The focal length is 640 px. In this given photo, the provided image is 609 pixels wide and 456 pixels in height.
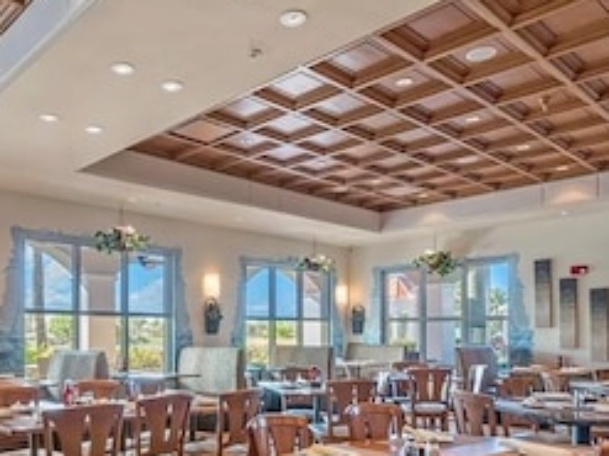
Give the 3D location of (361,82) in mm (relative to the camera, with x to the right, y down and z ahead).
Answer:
(414, -1148, 5561)

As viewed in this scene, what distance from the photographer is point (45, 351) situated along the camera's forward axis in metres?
7.56

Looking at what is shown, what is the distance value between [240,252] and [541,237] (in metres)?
4.45

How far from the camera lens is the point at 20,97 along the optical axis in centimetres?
461

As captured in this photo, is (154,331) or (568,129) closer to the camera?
(568,129)

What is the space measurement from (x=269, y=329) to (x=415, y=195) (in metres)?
3.14

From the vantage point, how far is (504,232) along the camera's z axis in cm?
1022

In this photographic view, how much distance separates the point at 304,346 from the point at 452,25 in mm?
6435

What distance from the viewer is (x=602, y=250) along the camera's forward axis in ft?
30.6

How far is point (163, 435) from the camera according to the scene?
3.93 meters

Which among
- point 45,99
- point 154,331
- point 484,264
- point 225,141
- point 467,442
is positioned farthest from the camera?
point 484,264

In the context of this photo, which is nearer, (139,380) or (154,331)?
(139,380)

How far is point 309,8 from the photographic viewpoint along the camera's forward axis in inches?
147

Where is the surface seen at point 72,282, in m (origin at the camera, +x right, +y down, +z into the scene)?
(-3.05, 0.72, 7.95)

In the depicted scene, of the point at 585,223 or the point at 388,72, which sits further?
the point at 585,223

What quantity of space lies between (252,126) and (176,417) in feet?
11.3

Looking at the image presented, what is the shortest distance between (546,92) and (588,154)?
2428mm

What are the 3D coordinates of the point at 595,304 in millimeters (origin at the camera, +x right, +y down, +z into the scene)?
(3884, 1120, 9182)

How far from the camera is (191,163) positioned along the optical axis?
25.9 feet

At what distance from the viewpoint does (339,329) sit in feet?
38.1

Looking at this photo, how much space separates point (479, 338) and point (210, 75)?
7.36 metres

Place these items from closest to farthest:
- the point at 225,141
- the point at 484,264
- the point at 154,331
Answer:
the point at 225,141
the point at 154,331
the point at 484,264

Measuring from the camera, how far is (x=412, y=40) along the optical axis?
4.93m
